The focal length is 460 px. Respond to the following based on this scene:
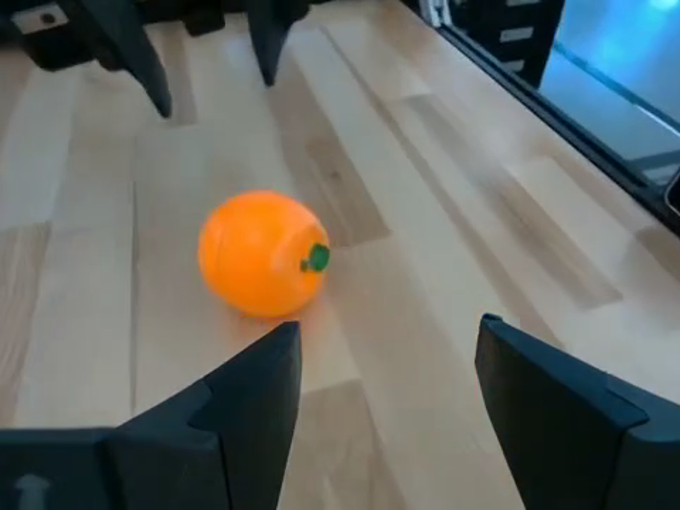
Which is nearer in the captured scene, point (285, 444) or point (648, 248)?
point (285, 444)

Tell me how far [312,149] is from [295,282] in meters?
0.144

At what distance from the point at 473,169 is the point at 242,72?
22.4 cm

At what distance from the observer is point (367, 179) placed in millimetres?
288

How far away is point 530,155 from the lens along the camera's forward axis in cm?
30.2

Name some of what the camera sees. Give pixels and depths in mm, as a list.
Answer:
- fruit (261,252): 185 mm

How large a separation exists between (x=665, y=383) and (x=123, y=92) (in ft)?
1.343

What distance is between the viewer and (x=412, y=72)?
1.282ft

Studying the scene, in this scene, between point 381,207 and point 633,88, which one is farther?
point 633,88

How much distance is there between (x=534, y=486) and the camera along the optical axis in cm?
7.9

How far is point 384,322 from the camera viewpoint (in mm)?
211

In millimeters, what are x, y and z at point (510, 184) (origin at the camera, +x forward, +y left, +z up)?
(280, -105, 43)

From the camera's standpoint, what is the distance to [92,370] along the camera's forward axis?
197 mm

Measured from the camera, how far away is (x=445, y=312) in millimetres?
215

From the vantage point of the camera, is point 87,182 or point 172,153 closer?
point 87,182

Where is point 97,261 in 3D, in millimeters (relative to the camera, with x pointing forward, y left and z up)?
(243, 129, -3)

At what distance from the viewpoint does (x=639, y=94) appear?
2.059m

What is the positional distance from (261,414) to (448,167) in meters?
0.249
